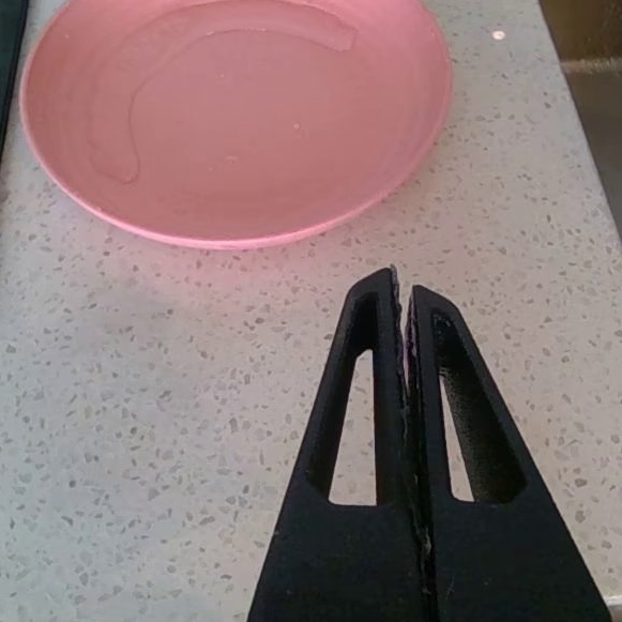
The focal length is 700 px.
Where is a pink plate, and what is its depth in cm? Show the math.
Position in the image: (236, 88)
Opposite edges: (21, 90), (451, 90)
Span in the image = 451 − 21 = 430 px
Physical span ≈ 20.5 cm
Distance = focal length × physical span / span in the image = 700 × 20.5 / 430 = 33.4 cm
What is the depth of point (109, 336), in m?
0.297
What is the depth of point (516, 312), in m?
0.304
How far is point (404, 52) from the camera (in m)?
0.355
